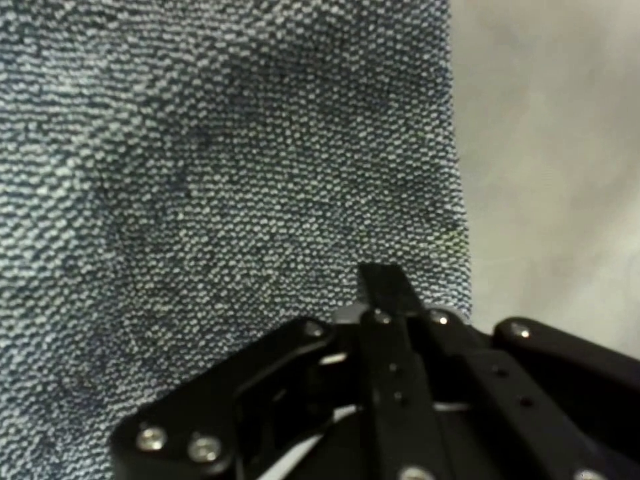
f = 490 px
1. What's the distance from my viewpoint to point (159, 354)? Reply in plain English.
The depth of point (159, 354) is 17.5 cm.
2. Q: distance between point (575, 91) and point (83, 92)? Reply in plain English.
As the crow flies, point (575, 91) to point (83, 92) is 23.6 cm.
3. how far away is point (575, 91) from the camera in this shot
Reply in plain English.
The distance between the lens and point (575, 91) is 25.9 cm.
4. Who's farther from the camera here, point (83, 92) or point (236, 151)? Reply in plain English.
Between point (83, 92) and point (236, 151), the one lying at greater depth is point (236, 151).
5. Which one is closer up, point (101, 415) or point (580, 436)? Reply in plain English.
The nearer to the camera, of point (101, 415) and point (580, 436), is point (580, 436).
6. Camera distance of point (198, 411)? Reply in plain English.
Point (198, 411) sits 9.1 cm from the camera.
7. How far does point (159, 354) sit from point (236, 151)? Reply in plain English.
distance from point (236, 151) to point (159, 354) is roughly 7.9 cm
8. Distance from point (580, 436) to point (198, 411)? Reply in plain English.
The distance separating point (198, 411) and point (580, 436) is roughly 6.5 cm.
